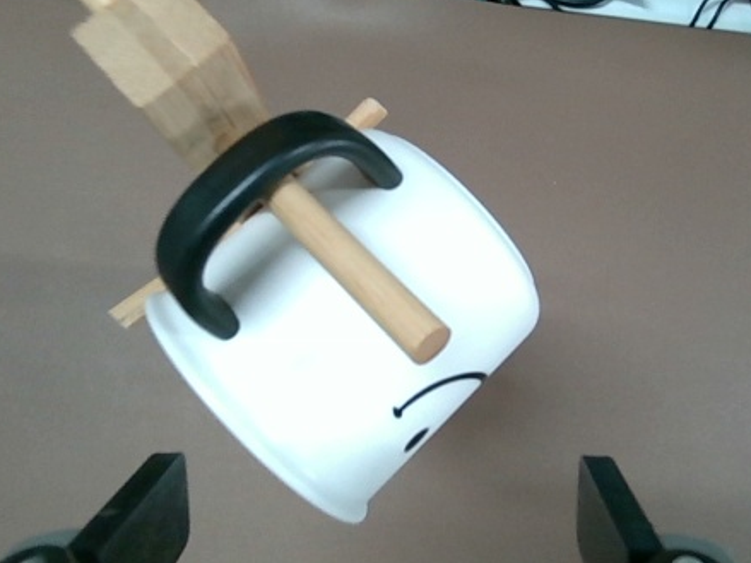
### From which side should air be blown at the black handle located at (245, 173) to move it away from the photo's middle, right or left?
Right

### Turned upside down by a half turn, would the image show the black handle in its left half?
No

